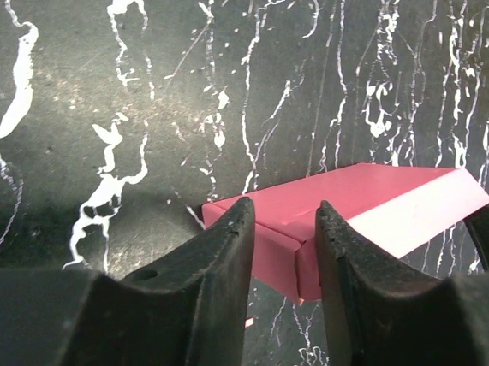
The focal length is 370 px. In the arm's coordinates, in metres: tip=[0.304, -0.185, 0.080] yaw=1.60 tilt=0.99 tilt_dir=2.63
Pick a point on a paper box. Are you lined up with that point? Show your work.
Paper box: at (400, 203)
Where the gripper would land if lowered straight down: (207, 188)
Gap right in the image ≈ 0.057 m
Gap up in the image ≈ -0.002 m
Image right, in the arm's axes = (cos(yaw), sin(yaw)) = (cos(1.60), sin(1.60)) = (-0.029, 1.000)
Image up, in the arm's axes = (-sin(yaw), cos(yaw)) = (-1.000, -0.029)
Move = gap right × image right + gap up × image up = 0.057 × (-0.029, 1.000) + (-0.002) × (-1.000, -0.029) = (0.000, 0.057) m
New position = tip + move = (0.304, -0.185) + (0.000, 0.057) = (0.304, -0.128) m
Distance to move = √(0.000² + 0.057²) = 0.057 m
Lined up (within 0.02 m)? 0.057 ≥ 0.02, so no
